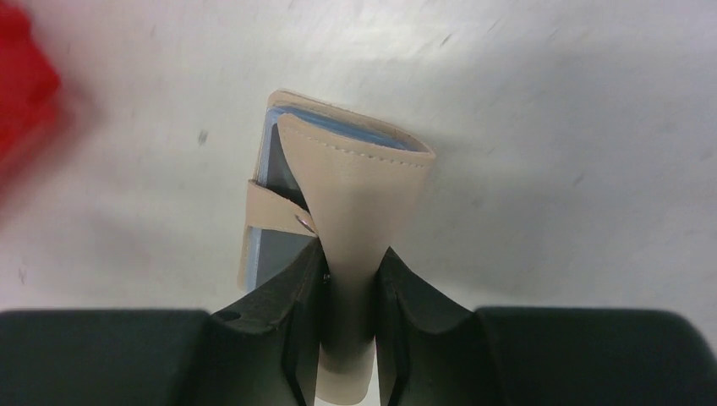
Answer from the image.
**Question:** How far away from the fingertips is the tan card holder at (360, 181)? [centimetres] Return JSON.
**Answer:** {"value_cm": 3.7}

